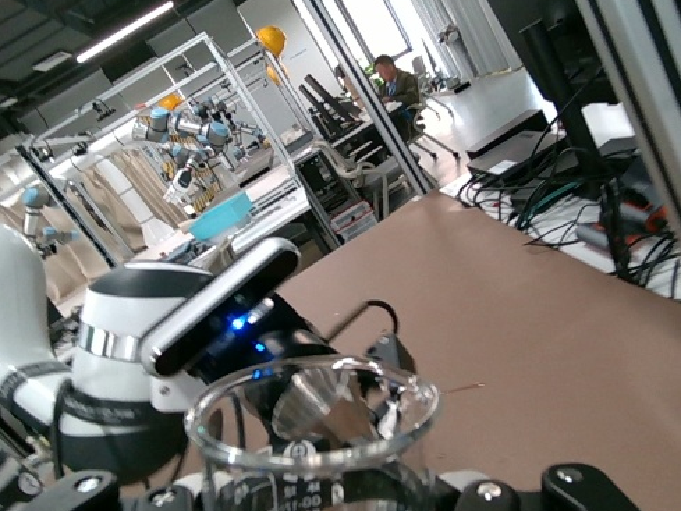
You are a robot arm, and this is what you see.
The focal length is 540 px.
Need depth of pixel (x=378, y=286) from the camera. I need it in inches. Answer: Depth: 45.6in.
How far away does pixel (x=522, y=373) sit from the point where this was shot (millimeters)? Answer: I'd say 655mm.
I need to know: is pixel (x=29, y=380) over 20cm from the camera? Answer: yes
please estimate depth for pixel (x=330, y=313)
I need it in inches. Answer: It's 46.4in away.
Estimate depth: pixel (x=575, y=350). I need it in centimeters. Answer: Its depth is about 63.3cm.
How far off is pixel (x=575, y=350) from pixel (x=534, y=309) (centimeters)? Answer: Close to 12.6cm.
